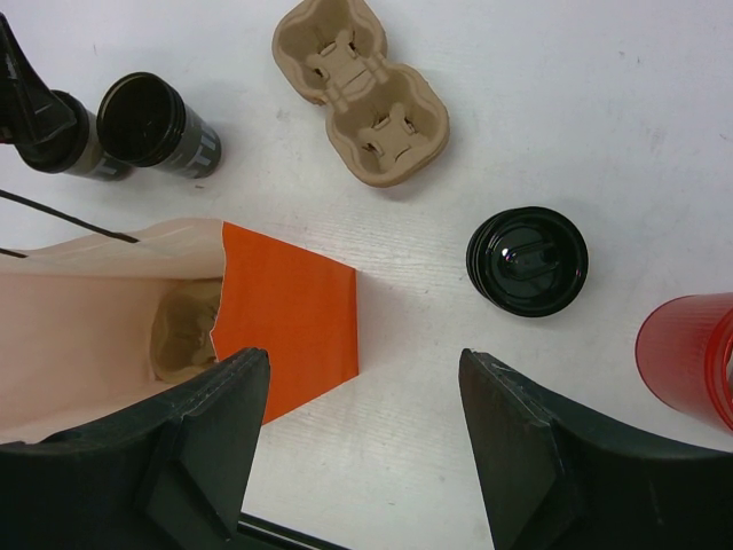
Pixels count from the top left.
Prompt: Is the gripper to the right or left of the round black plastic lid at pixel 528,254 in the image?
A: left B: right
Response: A

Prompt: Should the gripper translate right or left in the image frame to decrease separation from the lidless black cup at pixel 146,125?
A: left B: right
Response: A

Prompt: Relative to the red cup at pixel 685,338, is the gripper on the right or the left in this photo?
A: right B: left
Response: B

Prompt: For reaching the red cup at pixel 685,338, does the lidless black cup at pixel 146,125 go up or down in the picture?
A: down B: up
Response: A

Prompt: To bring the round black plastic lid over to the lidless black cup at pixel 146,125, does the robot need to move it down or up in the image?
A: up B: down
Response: A

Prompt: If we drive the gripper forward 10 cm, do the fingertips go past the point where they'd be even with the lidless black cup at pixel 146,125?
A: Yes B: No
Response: B

